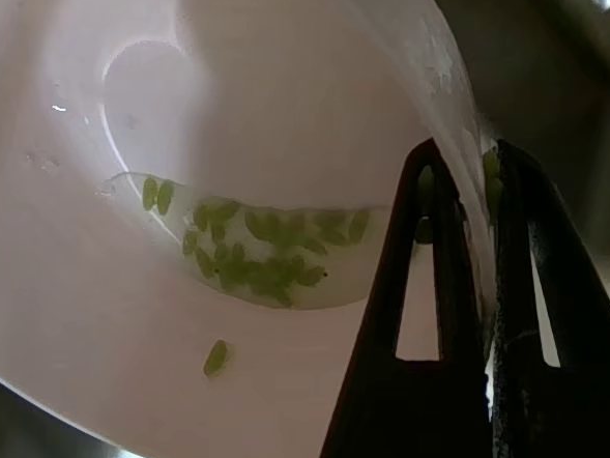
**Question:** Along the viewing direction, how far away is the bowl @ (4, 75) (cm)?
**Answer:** 18.6cm

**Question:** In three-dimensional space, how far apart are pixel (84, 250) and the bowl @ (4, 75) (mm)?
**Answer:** 53mm

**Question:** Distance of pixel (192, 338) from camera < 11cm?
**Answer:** nope

